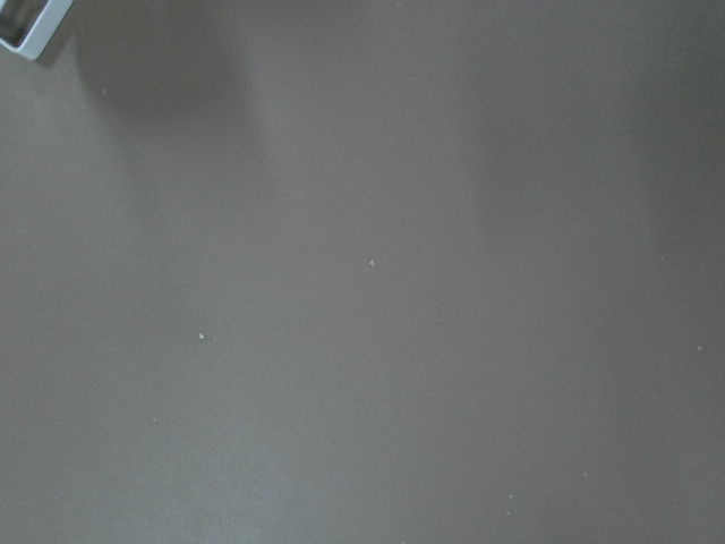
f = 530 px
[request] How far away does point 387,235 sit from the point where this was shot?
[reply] approximately 12.3 in
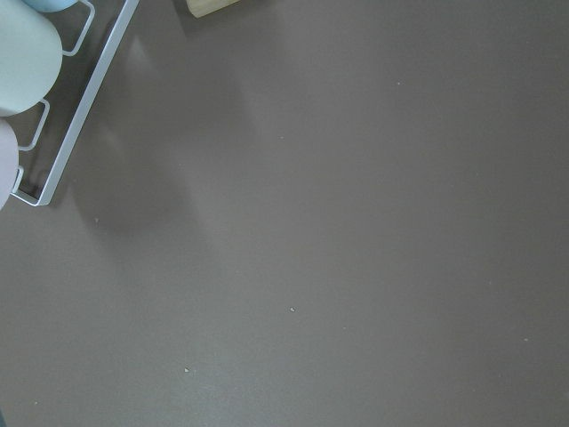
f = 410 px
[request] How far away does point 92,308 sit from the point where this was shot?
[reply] approximately 14.4 in
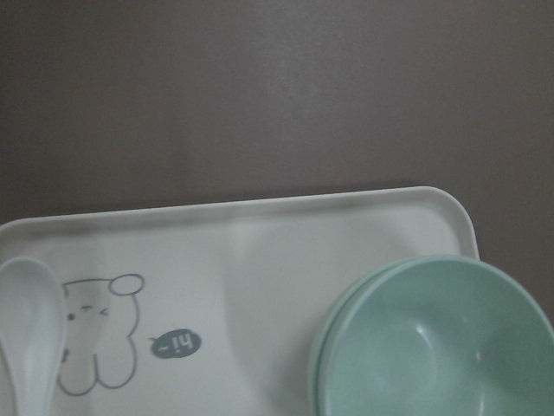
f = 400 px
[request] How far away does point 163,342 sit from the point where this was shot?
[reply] approximately 9.2 in
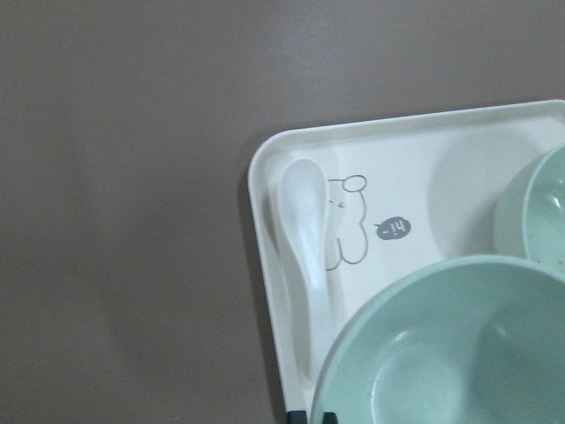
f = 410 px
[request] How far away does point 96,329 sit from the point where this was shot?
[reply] approximately 9.5 in
